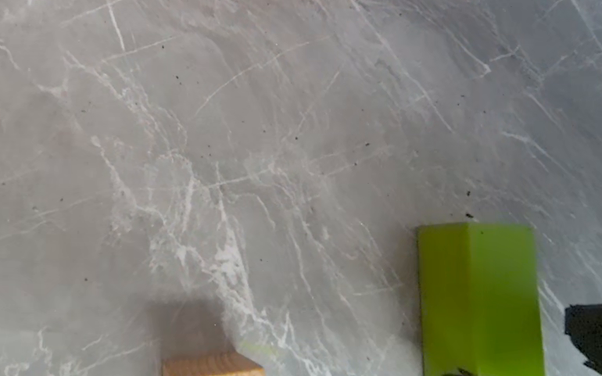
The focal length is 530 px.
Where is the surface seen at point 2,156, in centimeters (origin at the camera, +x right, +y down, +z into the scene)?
(-10.9, -1.0, 17.3)

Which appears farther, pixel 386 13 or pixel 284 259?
pixel 386 13

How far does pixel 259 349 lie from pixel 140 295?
0.049 m

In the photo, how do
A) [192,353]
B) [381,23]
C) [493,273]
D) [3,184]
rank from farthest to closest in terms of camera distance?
[381,23] → [493,273] → [192,353] → [3,184]

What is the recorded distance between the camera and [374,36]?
24.5cm

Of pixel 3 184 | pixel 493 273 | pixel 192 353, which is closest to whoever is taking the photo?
pixel 3 184

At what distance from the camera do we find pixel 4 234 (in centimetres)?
17.1

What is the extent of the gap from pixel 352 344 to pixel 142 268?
8.8 centimetres

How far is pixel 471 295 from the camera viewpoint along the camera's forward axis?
0.213 m

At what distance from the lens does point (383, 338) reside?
22.9 centimetres

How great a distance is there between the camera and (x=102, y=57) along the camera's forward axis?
19.2 cm

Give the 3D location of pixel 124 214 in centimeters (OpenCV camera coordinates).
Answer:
(-6.7, 0.9, 19.0)

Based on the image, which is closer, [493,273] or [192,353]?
[192,353]

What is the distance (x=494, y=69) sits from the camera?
0.270m

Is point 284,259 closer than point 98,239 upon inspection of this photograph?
No

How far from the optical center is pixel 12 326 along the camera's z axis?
16.9cm

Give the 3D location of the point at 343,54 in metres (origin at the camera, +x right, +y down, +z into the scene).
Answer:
(0.016, -0.056, 0.238)

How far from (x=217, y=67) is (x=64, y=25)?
6.4 cm

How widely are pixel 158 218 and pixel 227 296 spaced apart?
0.039 m

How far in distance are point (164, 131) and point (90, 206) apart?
40 millimetres

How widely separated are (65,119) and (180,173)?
0.049 metres

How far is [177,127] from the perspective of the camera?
20.2cm

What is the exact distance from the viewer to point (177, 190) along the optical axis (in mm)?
199
